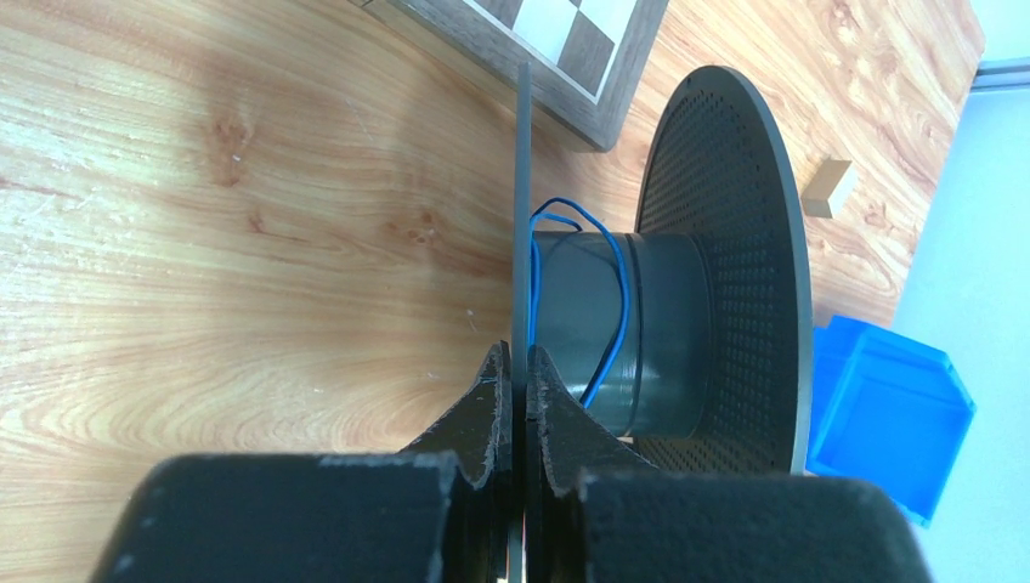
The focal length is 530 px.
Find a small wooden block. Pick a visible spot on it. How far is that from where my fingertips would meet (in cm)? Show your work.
Where the fingertips would meet: at (519, 358), depth ≈ 14.9 cm
Small wooden block: at (835, 181), depth ≈ 46.5 cm
Forward = object depth − fingertip depth = 46.5 − 14.9 = 31.6 cm
Right of the fingertips ≈ 27.8 cm
Down from the fingertips ≈ -12.0 cm
Total distance = √(forward² + right² + down²) = √(31.6² + 27.8² + (-12.0)²) = 43.8 cm
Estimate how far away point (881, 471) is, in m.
0.620
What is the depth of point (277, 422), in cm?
24.1
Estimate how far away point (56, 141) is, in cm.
17.6
